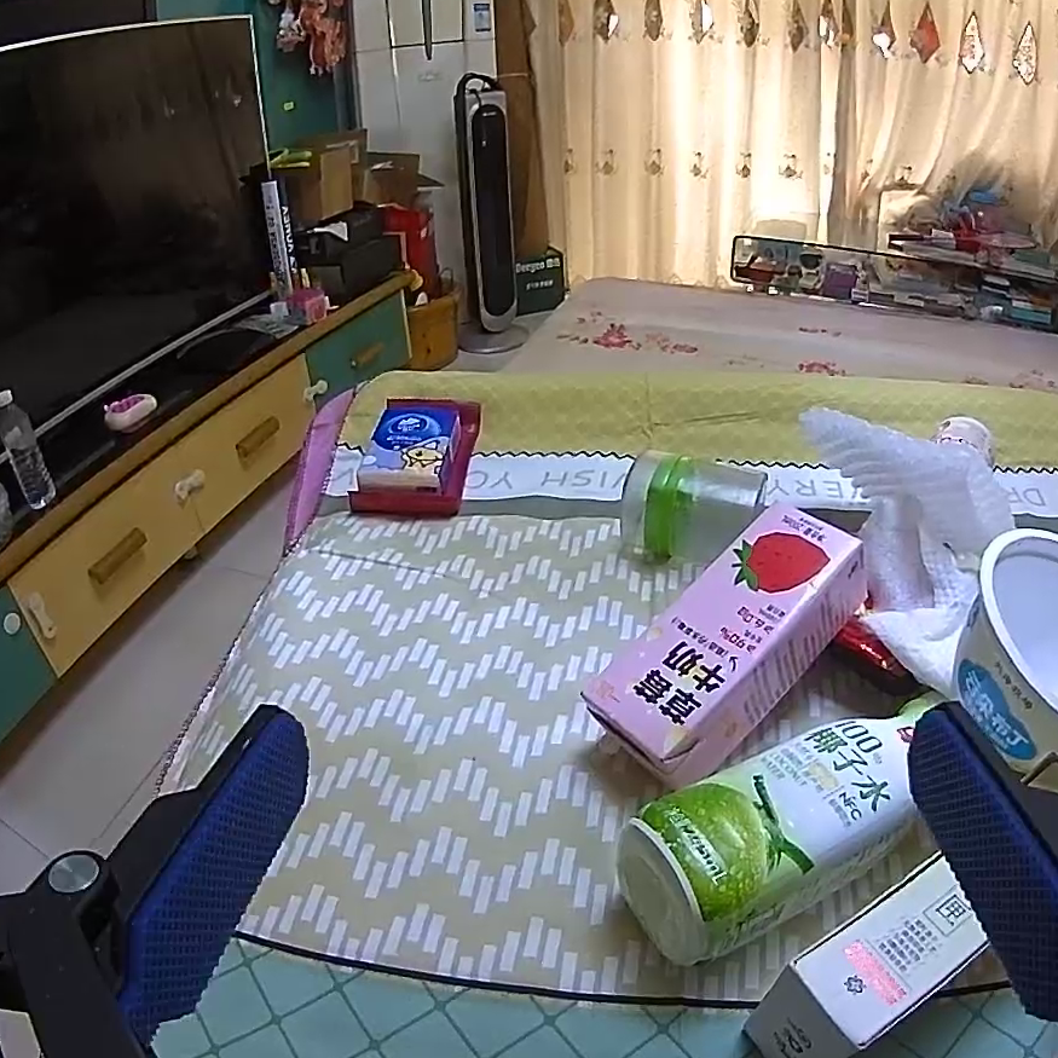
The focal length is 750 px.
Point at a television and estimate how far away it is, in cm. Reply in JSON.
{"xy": [12, 248], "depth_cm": 111.1}
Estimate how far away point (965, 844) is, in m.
0.09
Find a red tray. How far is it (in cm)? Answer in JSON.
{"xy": [463, 460], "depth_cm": 48.5}
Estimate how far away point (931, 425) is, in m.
0.50
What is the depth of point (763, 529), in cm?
31.2
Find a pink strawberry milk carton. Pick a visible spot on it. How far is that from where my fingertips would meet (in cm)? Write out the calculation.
Where the fingertips would meet: at (597, 707), depth ≈ 13.1 cm
Pink strawberry milk carton: at (727, 641), depth ≈ 28.0 cm
Ahead = object depth - fingertip depth = 28.0 - 13.1 = 14.9 cm
Right of the fingertips ≈ 5.0 cm
Down from the fingertips ≈ 1.4 cm
Distance = √(ahead² + right² + down²) = √(14.9² + 5.0² + 1.4²) = 15.8 cm
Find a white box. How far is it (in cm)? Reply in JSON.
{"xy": [871, 975], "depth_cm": 15.2}
